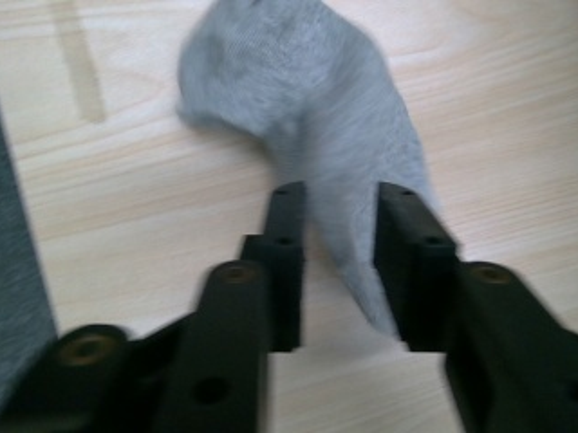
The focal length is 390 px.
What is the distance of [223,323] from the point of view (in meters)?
0.063

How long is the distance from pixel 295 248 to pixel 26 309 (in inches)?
34.39

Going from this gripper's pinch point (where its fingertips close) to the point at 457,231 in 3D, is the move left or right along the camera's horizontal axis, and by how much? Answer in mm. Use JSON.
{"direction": "right", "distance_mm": 55}

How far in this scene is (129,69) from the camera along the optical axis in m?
0.155

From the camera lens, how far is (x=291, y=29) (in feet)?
0.451

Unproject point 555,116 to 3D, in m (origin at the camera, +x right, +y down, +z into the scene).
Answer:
(0.117, -0.044, 0.163)

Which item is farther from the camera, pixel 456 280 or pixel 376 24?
pixel 376 24

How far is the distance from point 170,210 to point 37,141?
0.056 m

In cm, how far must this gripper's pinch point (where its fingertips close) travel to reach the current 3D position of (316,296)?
5.9

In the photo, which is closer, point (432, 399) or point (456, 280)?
point (456, 280)

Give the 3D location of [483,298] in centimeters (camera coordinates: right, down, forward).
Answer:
(3.4, 1.4, 6.6)

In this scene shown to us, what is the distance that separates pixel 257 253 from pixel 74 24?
0.435 ft

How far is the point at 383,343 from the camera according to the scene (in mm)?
162

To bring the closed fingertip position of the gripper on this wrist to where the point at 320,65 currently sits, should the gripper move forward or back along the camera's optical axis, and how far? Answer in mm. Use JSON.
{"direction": "forward", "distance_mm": 24}

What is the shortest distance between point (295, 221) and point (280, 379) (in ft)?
0.319

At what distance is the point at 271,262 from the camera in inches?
3.13

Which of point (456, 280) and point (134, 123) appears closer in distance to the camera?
point (456, 280)

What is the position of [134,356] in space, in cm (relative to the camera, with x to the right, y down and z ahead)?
(-2.4, 2.2, 6.2)

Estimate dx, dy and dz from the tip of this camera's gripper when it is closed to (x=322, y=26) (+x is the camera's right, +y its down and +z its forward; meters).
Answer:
(-0.006, -0.067, 0.021)

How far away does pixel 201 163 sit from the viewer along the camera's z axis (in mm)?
157

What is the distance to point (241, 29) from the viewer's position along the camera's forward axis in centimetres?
14.1

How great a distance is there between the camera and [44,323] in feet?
2.549

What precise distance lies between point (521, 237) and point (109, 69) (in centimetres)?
18.3

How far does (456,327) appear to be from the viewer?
7.3 centimetres

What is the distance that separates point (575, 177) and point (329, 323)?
0.412 feet
